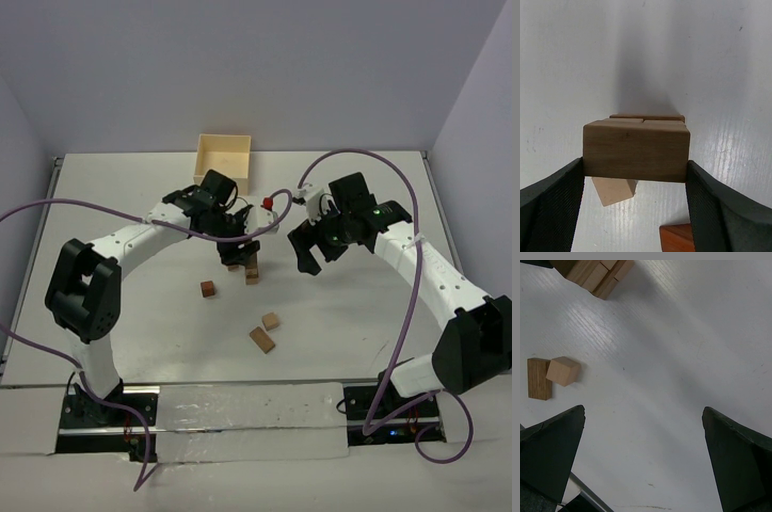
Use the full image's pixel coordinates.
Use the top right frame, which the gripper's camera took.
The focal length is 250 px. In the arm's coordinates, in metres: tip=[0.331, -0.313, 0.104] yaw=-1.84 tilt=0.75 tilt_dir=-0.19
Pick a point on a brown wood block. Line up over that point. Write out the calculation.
Brown wood block: pixel (636, 151)
Where the gripper would land: (634, 164)
Gap right in the picture ~ 0.001 m
Gap up in the picture ~ 0.010 m
Picture right, in the arm's axes = (cos(yaw), sin(yaw)) = (cos(-1.84), sin(-1.84)) = (-0.266, -0.964)
Picture up, in the arm's axes = (-sin(yaw), cos(yaw)) = (0.964, -0.266)
Move = gap right * picture right + gap up * picture up = 0.001 * (-0.266, -0.964) + 0.010 * (0.964, -0.266) = (0.009, -0.004) m
Target = tip + move = (0.331, -0.313) + (0.009, -0.004) = (0.340, -0.317) m
Length of the move = sqrt(0.009**2 + (-0.004)**2) = 0.010 m
Already lined up (within 0.02 m)? 0.010 < 0.02, so yes
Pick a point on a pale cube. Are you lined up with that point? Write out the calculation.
Pale cube: pixel (613, 189)
Where the gripper would land: (634, 164)
Gap right in the picture ~ -0.027 m
Gap up in the picture ~ -0.041 m
Picture right, in the arm's axes = (cos(yaw), sin(yaw)) = (cos(-1.84), sin(-1.84)) = (-0.266, -0.964)
Picture up, in the arm's axes = (-sin(yaw), cos(yaw)) = (0.964, -0.266)
Move = gap right * picture right + gap up * picture up = -0.027 * (-0.266, -0.964) + (-0.041) * (0.964, -0.266) = (-0.032, 0.037) m
Target = tip + move = (0.331, -0.313) + (-0.032, 0.037) = (0.299, -0.276) m
Length of the move = sqrt((-0.032)**2 + 0.037**2) = 0.049 m
Lined up (within 0.02 m)? 0.049 >= 0.02, so no
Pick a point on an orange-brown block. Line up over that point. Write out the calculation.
Orange-brown block: pixel (678, 243)
Where the gripper would land: (634, 164)
Gap right in the picture ~ 0.033 m
Gap up in the picture ~ -0.099 m
Picture right, in the arm's axes = (cos(yaw), sin(yaw)) = (cos(-1.84), sin(-1.84)) = (-0.266, -0.964)
Picture up, in the arm's axes = (-sin(yaw), cos(yaw)) = (0.964, -0.266)
Move = gap right * picture right + gap up * picture up = 0.033 * (-0.266, -0.964) + (-0.099) * (0.964, -0.266) = (-0.104, -0.005) m
Target = tip + move = (0.331, -0.313) + (-0.104, -0.005) = (0.227, -0.318) m
Length of the move = sqrt((-0.104)**2 + (-0.005)**2) = 0.104 m
Already lined up (within 0.02 m)? 0.104 >= 0.02, so no
